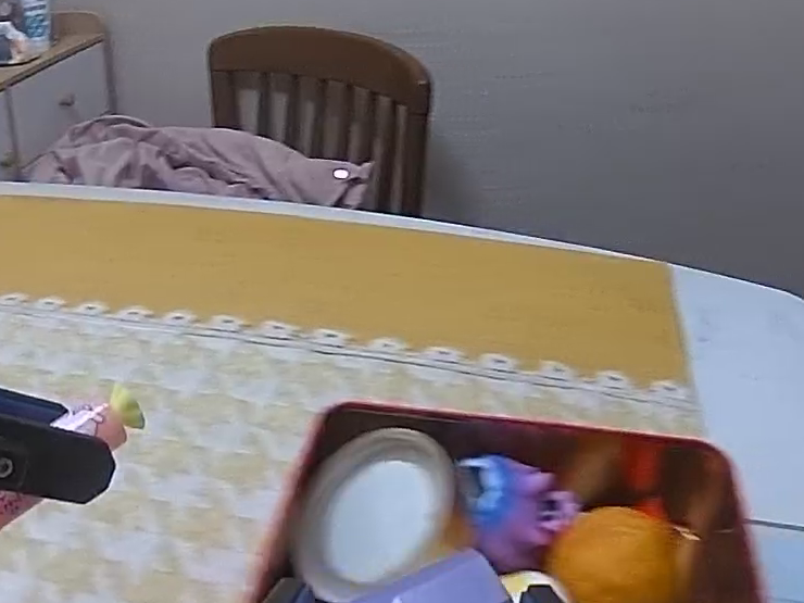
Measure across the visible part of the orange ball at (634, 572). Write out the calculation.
True size ~ 5.9 cm
Edges: (542, 566), (690, 576)
Size in pixels = sqrt((690 - 542)**2 + (576 - 566)**2) = 148 px
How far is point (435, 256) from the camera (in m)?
0.593
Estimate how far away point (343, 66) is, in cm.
111.6
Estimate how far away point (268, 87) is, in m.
1.233
